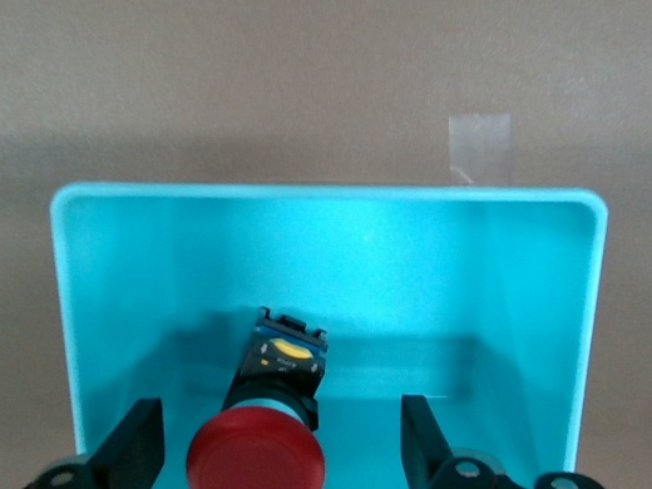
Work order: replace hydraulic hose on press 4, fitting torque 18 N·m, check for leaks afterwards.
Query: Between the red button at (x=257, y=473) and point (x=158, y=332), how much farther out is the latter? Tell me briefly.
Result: Just about 6 cm.
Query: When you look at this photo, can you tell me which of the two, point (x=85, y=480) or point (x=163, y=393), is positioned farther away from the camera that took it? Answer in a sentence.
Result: Point (x=163, y=393), it's more distant.
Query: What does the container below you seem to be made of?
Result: It seems to be made of plastic.
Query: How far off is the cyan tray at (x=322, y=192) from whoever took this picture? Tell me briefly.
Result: Estimated at 13 cm.
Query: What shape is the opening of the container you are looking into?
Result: It is roughly rectangular with rounded corners.
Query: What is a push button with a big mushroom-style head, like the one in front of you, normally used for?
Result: It is normally pressed to stop a machine quickly in an emergency.
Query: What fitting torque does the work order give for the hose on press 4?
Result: The work order gives a fitting torque of 18 N·m.
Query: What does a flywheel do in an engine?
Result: It stores rotational energy and helps keep the engine's speed steady.
